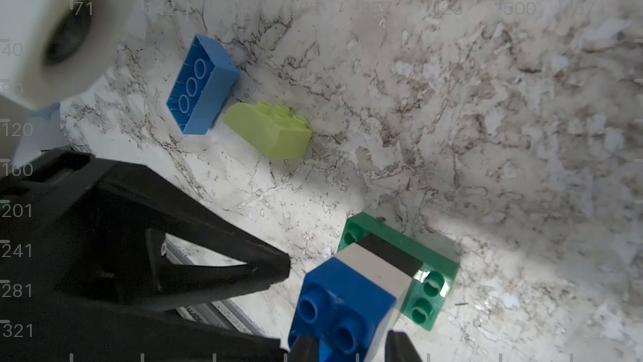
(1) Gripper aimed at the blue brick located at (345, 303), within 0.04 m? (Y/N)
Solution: Y
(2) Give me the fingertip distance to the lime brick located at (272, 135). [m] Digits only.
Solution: 0.115
